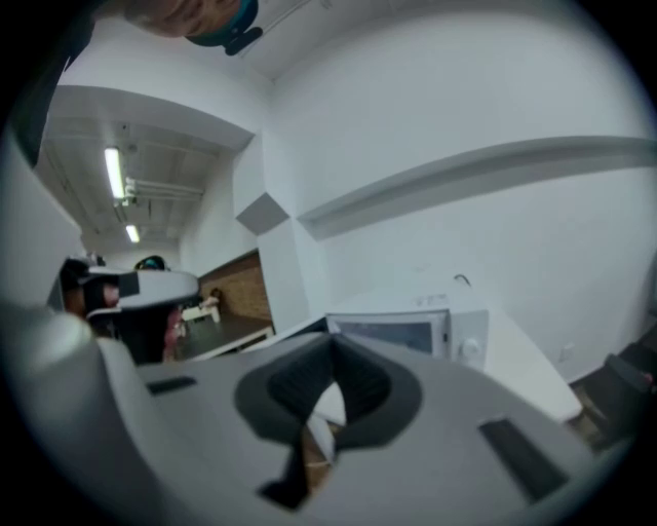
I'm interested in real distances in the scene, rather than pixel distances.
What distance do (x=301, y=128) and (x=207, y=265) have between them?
2.374 m

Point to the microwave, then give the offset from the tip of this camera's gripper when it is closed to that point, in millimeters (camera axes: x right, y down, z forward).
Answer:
[416, 331], offset (216, 120, 222)

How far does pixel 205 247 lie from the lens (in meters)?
2.125

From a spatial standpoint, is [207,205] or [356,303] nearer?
[356,303]

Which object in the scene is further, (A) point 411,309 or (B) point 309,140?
(B) point 309,140

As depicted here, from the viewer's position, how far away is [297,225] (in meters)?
0.906

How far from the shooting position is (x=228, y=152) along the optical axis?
1631mm

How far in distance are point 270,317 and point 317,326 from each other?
3.935 feet

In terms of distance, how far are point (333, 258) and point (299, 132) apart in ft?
2.894

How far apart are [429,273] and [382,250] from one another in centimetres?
26.1

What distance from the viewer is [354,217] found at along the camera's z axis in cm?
86.1

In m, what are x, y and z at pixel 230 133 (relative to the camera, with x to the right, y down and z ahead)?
(-0.679, -0.869, 0.769)

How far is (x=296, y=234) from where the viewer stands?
88.1cm

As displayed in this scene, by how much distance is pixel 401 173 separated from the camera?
572 mm

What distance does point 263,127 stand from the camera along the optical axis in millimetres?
804

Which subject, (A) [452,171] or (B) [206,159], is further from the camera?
(B) [206,159]

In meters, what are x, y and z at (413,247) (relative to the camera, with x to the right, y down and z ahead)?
(0.402, -0.063, 0.694)

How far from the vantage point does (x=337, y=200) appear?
2.539ft
